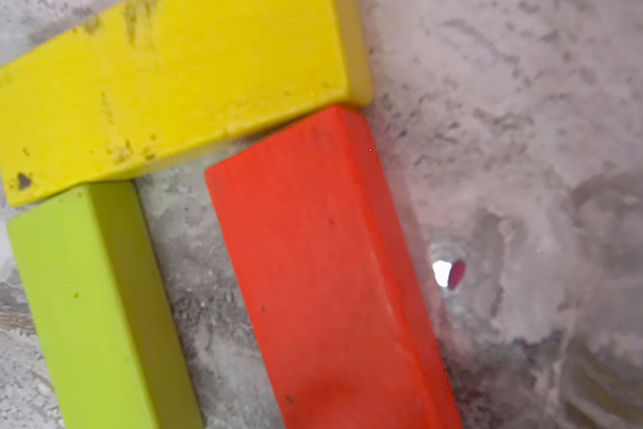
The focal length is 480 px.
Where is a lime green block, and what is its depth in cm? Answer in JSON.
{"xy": [104, 323], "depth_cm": 10.7}
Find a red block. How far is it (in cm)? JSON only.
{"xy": [335, 294], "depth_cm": 8.3}
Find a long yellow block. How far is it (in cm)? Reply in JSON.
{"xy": [179, 56], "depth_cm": 8.8}
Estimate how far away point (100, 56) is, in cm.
9.6
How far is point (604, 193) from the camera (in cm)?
7.7
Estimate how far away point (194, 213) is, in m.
0.111
